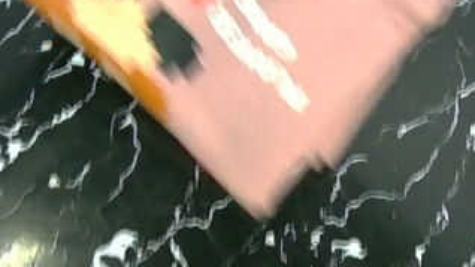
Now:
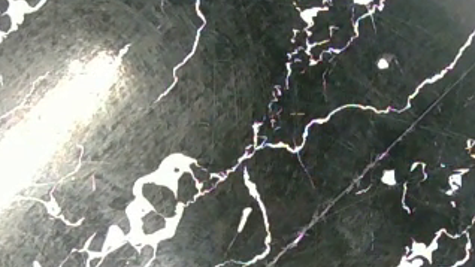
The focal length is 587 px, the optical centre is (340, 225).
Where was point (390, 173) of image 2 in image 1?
[270, 238]
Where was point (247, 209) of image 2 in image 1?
out of view
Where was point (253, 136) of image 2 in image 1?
[175, 220]
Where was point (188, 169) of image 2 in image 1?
[131, 244]
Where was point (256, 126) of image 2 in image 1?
[177, 213]
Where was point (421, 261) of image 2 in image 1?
out of view
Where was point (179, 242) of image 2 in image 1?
out of view
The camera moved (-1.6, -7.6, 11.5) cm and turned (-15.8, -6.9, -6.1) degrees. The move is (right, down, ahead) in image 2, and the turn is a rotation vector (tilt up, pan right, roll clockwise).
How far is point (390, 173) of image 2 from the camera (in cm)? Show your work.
Same point in image 1: (270, 238)
Lens distortion: small
Corrected for the turn = (270, 238) rotated by (15.8, 6.9, 6.1) degrees = (348, 69)
Shift in y = 69 − 173 = -104 px
Pixels from centre = 69 − 225 = -156 px
Depth = (focal length × move down − pixels from centre × move ahead) / shift = (587 × (-7.6) − (-156) × 11.5) / (-104) = (-4461.2 − (-1794)) / (-104) = -2667.2 / (-104) = 25.6 cm
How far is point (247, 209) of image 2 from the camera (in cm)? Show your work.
Same point in image 1: out of view, so can't triangulate
Depth ≈ 25.0 cm
